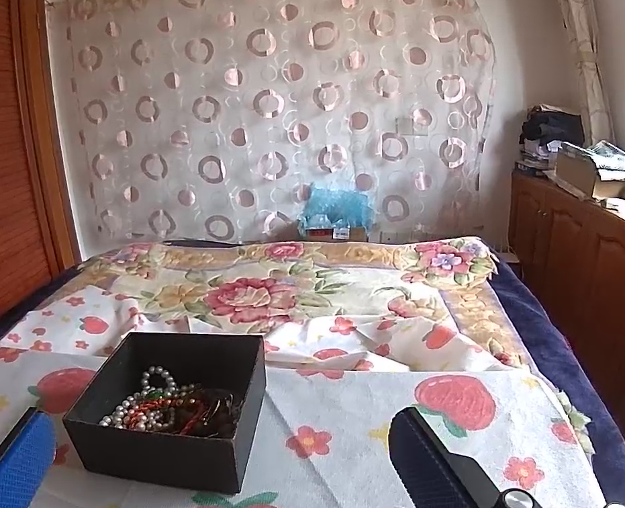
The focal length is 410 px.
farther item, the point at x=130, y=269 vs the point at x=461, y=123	The point at x=461, y=123.
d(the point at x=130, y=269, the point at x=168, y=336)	3.5 feet.
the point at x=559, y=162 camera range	5.3 feet.
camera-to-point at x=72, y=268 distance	4.2 feet.
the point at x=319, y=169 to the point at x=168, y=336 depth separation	5.8 feet.
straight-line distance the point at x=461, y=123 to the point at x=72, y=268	6.2 feet.
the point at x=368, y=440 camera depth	1.0 feet.
